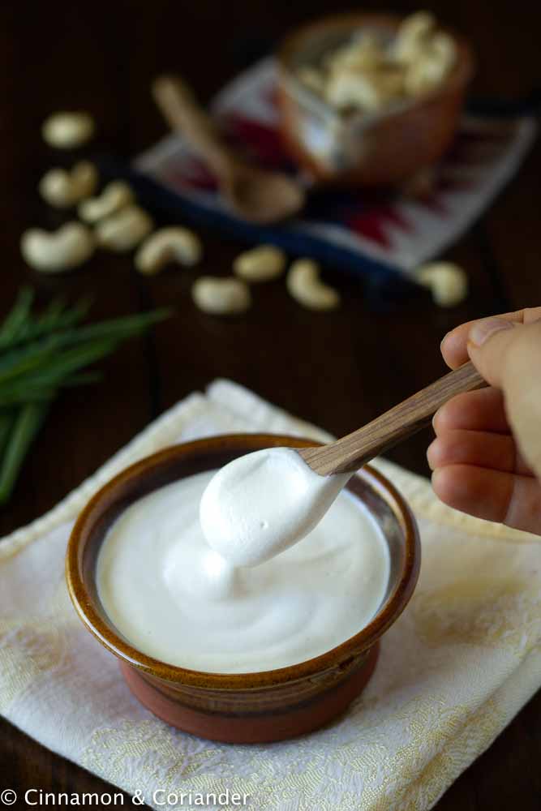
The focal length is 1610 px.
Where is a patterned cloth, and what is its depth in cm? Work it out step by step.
Pixel: (337, 212)
Edges: (113, 173), (490, 199)
Size in pixels = sqrt((490 - 113)**2 + (199 - 173)**2) = 378 px
Real size ~ 18.3 cm
Depth = focal length * real size / size in pixels = 1610 * 18.3 / 378 = 77.9 cm
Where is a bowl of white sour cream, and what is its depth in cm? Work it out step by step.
Pixel: (238, 611)
Edges: (66, 568), (394, 619)
Size in pixels = sqrt((394 - 66)**2 + (619 - 568)**2) = 332 px
Real size ~ 10.9 cm
Depth = focal length * real size / size in pixels = 1610 * 10.9 / 332 = 52.9 cm
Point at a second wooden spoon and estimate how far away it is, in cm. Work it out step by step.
Pixel: (224, 162)
Edges: (154, 83), (285, 217)
Size in pixels = sqrt((285 - 154)**2 + (217 - 83)**2) = 187 px
Real size ~ 9.0 cm
Depth = focal length * real size / size in pixels = 1610 * 9.0 / 187 = 77.5 cm
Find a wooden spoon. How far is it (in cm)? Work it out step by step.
Pixel: (391, 424)
Edges: (313, 469), (478, 374)
Size in pixels = sqrt((478 - 313)**2 + (469 - 374)**2) = 190 px
Real size ~ 5.9 cm
Depth = focal length * real size / size in pixels = 1610 * 5.9 / 190 = 50.0 cm
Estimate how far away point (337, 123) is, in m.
0.738
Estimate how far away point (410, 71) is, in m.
0.761
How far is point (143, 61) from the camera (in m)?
0.891
